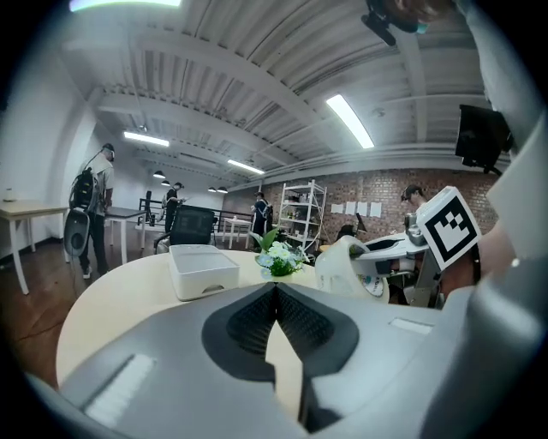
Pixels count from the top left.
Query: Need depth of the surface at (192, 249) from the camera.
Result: 45 cm.
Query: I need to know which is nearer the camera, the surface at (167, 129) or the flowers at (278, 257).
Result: The flowers at (278, 257).
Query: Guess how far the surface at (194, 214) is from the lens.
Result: 140 cm.
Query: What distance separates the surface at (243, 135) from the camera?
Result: 276 cm.
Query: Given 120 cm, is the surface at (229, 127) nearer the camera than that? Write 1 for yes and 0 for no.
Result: 0
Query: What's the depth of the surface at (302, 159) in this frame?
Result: 379 cm.
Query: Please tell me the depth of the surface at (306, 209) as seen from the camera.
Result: 340 cm.
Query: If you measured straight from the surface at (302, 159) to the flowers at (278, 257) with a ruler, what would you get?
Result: 407 cm.
